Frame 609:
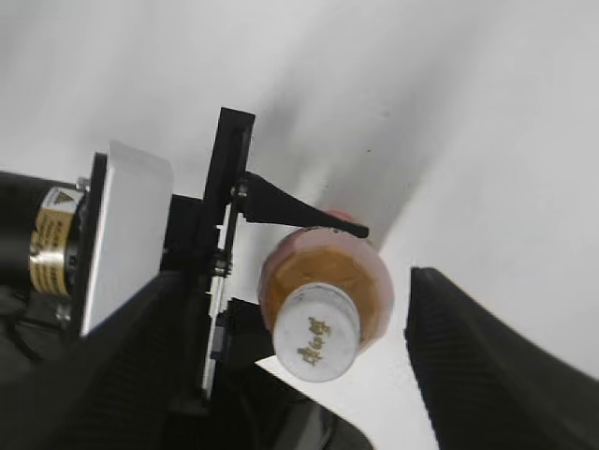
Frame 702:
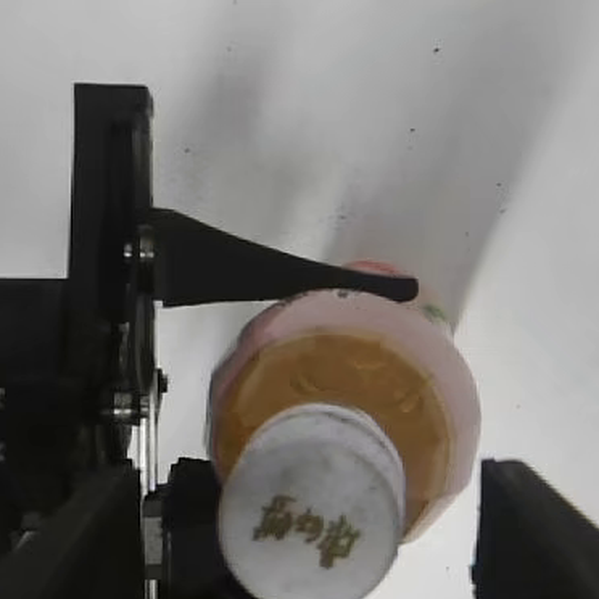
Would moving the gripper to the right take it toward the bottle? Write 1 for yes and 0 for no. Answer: 1
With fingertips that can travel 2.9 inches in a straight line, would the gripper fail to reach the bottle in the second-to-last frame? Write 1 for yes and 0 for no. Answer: 0
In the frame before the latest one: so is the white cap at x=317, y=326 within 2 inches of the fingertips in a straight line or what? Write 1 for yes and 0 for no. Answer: 1
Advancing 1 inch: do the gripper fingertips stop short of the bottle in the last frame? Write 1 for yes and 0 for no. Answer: 0
